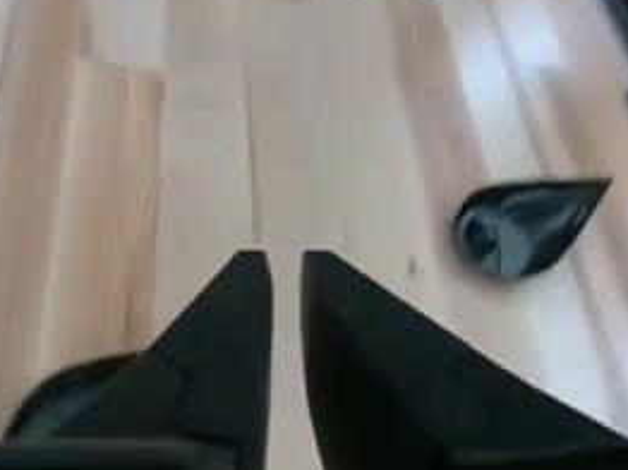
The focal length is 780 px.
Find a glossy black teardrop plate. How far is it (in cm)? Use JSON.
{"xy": [518, 221], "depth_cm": 38.5}
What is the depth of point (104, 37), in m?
0.41
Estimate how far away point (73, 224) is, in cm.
33.2
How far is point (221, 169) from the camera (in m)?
0.37
